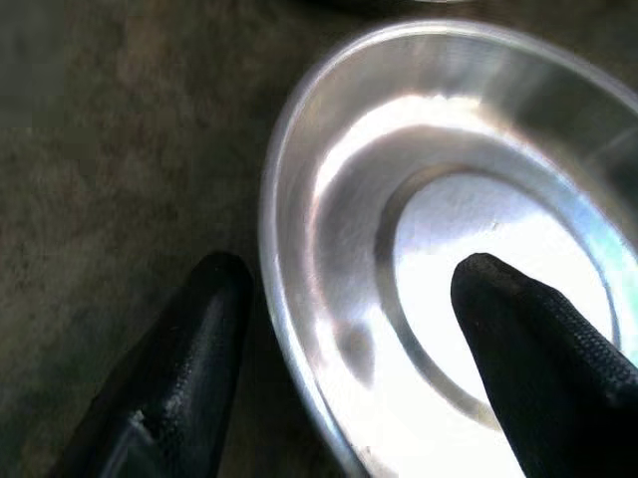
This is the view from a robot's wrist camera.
[INFO] farther target (the surface at (16, 395), the steel plate at pixel (449, 229)): the steel plate at pixel (449, 229)
[INFO] farther from viewpoint the surface at (603, 162) vs the surface at (138, 242): the surface at (603, 162)
[INFO] range offset the surface at (441, 361) behind the surface at (340, 451): 4.9 cm
[INFO] the surface at (320, 309) camera depth: 11.7 cm
[INFO] depth reading for the surface at (428, 400): 11.6 cm
